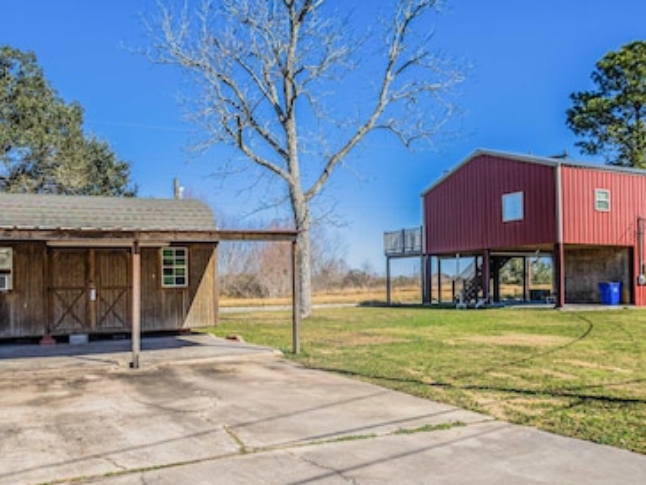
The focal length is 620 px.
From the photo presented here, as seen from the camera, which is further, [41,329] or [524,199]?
[524,199]

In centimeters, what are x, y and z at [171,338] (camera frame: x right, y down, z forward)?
(-356, 225, 1441)

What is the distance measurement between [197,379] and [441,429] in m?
4.24

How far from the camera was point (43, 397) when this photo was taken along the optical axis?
7612mm

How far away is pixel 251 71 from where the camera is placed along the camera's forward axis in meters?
22.6

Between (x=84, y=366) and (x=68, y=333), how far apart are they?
4.77 m

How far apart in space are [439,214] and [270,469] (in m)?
24.7

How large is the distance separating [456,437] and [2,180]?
82.9ft

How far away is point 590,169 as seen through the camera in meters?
23.6

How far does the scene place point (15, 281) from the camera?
13729mm

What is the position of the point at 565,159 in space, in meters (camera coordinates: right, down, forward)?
(9.39, -3.23, 24.38)

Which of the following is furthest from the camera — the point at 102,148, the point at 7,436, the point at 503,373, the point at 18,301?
the point at 102,148

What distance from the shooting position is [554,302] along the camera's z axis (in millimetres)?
25264

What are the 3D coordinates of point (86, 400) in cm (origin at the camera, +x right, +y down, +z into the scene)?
(-285, 190, 735)

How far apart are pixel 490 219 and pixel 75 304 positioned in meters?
17.2

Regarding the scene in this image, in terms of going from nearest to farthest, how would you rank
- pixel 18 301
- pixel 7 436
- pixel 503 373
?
pixel 7 436 < pixel 503 373 < pixel 18 301

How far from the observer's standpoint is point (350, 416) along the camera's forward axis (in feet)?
20.9

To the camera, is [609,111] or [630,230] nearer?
[630,230]

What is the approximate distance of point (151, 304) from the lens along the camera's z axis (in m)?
14.9

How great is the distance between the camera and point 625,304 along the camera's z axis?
25.0 metres

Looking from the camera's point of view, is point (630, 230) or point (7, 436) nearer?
point (7, 436)

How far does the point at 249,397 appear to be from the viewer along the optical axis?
7487 mm

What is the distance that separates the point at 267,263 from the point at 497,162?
883 inches
